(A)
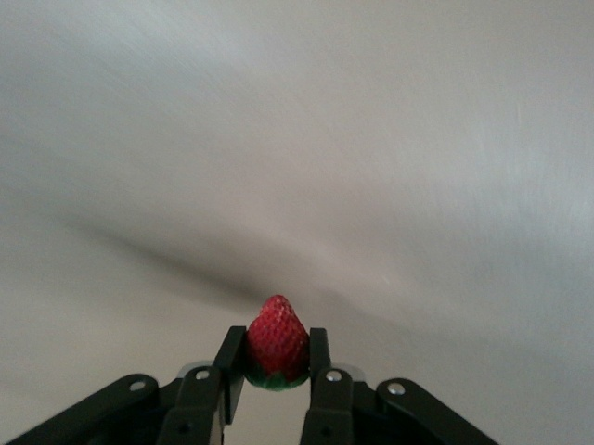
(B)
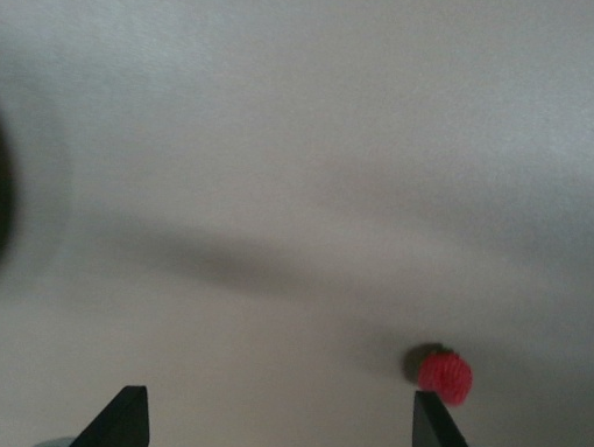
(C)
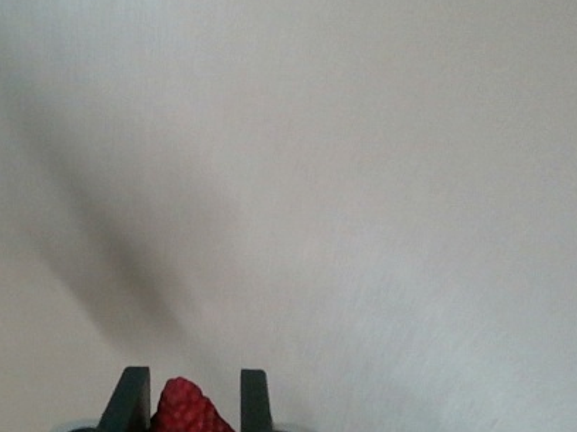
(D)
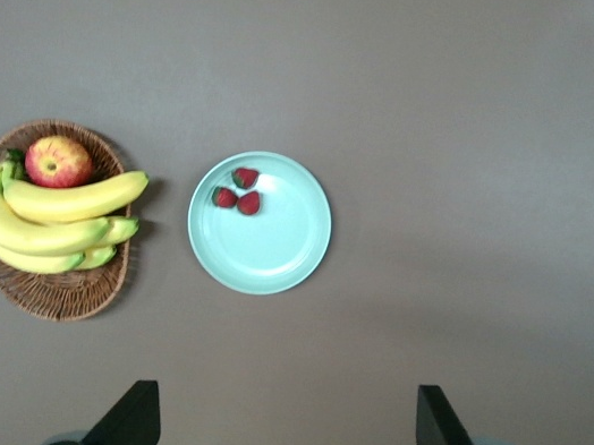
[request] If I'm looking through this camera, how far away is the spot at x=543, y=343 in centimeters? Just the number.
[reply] 64.1
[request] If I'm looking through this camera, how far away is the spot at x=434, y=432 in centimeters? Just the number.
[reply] 12.0
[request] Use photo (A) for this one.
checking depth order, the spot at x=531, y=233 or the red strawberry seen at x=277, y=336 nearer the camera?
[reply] red strawberry seen at x=277, y=336
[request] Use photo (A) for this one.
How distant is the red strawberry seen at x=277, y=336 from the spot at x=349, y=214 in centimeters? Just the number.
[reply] 7.5
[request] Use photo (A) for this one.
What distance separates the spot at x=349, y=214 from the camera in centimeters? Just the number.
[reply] 18.9
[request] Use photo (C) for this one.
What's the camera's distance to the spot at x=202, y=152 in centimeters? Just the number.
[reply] 21.0
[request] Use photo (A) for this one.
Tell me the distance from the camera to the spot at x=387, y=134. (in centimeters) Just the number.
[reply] 17.8
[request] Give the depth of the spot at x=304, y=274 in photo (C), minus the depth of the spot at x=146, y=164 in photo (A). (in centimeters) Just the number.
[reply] 3.2
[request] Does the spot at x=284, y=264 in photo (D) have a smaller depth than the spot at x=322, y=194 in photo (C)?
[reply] No.
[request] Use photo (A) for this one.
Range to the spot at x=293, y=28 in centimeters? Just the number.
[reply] 16.8
